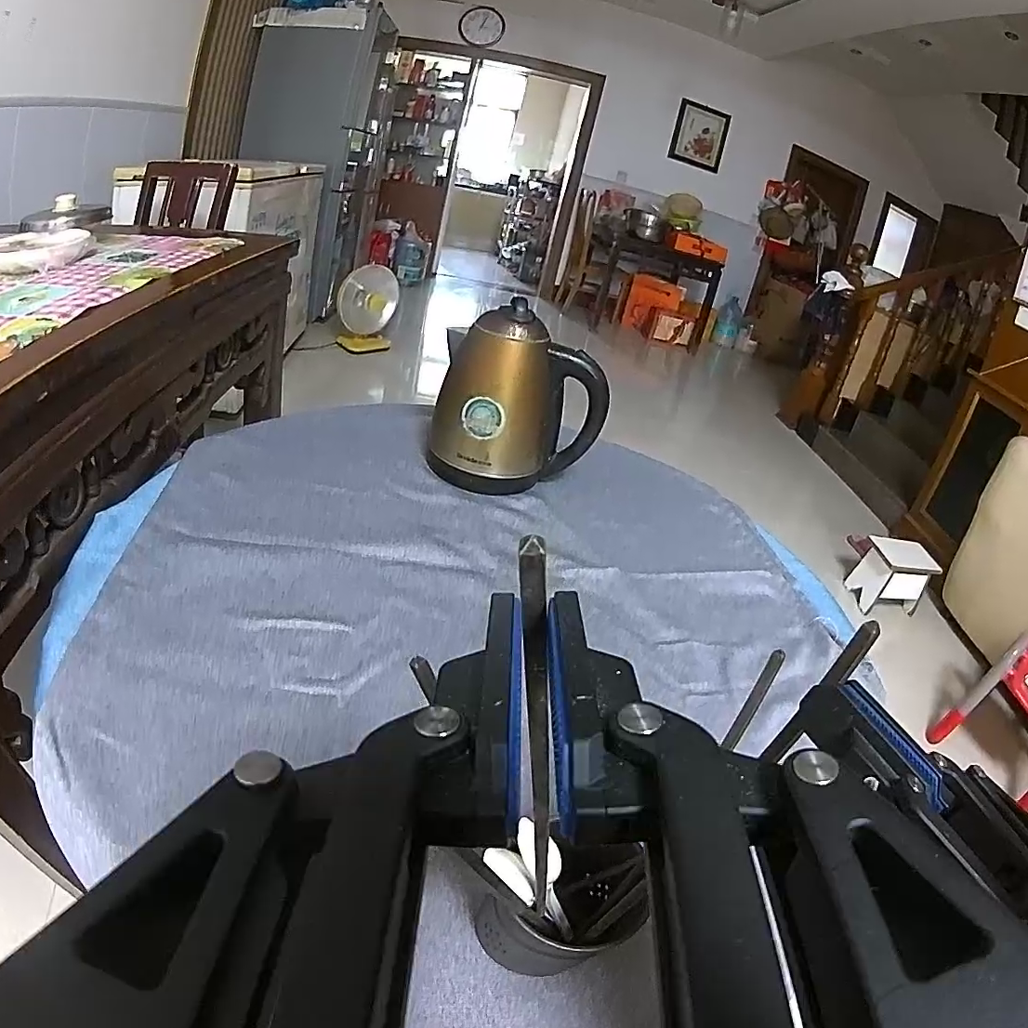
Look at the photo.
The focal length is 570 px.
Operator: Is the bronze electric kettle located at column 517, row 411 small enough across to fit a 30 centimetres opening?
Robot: Yes
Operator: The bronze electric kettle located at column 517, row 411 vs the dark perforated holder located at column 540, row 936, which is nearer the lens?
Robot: The dark perforated holder
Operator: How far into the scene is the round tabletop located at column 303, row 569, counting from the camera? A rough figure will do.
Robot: 52 centimetres
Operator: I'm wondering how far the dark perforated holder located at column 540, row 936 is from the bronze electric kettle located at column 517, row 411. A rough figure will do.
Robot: 56 centimetres
